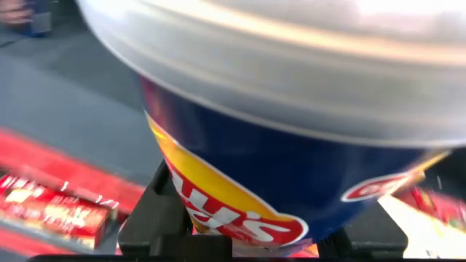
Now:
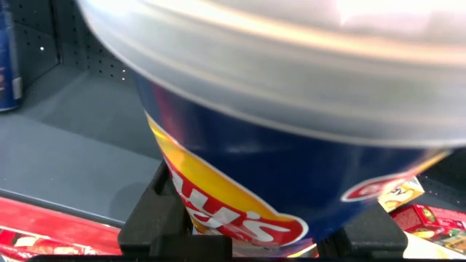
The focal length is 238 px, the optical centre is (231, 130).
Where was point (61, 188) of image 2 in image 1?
[50, 126]
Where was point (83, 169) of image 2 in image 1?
[75, 112]
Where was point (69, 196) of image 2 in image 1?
[58, 135]
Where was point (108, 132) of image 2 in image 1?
[104, 84]
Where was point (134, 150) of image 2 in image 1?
[129, 103]
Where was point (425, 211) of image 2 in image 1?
[423, 194]
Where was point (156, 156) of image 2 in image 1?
hidden
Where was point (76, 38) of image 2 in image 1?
out of view
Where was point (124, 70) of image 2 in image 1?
hidden
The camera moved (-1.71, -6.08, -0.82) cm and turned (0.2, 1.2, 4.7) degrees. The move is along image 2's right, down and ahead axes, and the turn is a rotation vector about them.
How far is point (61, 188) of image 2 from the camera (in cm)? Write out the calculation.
Same point in image 1: (50, 126)
Lens distortion: small
Without the rotation = (50, 126) rotated by (-0.2, -1.2, -4.7) degrees = (42, 142)
Shift in y = 142 - 188 = -46 px
Pixels from centre = 142 - 130 = 12 px
Depth = (focal length * move down - pixels from centre * move ahead) / shift = (238 * (-6.08) - 12 * (-0.82)) / (-46) = (-1447.04 - (-9.84)) / (-46) = -1437.2 / (-46) = 31.2 cm
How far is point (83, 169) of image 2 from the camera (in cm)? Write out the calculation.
Same point in image 1: (75, 112)
Lens distortion: small
Without the rotation = (75, 112) rotated by (-0.2, -1.2, -4.7) degrees = (67, 126)
Shift in y = 126 - 169 = -43 px
Pixels from centre = 126 - 130 = -4 px
Depth = (focal length * move down - pixels from centre * move ahead) / shift = (238 * (-6.08) - (-4) * (-0.82)) / (-43) = (-1447.04 - 3.28) / (-43) = -1450.32 / (-43) = 33.7 cm
